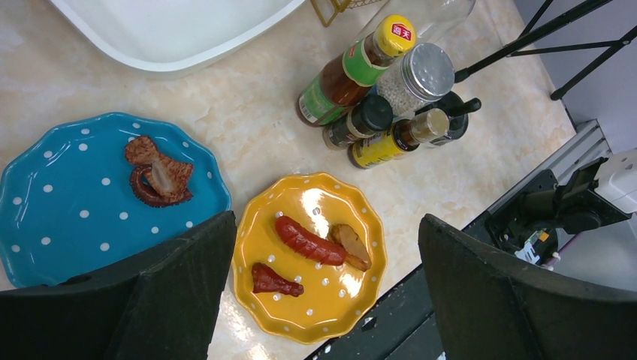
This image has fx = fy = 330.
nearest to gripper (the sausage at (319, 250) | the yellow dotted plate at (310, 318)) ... the sausage
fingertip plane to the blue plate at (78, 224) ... 8.3 cm
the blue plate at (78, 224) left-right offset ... 23.4 cm to the left
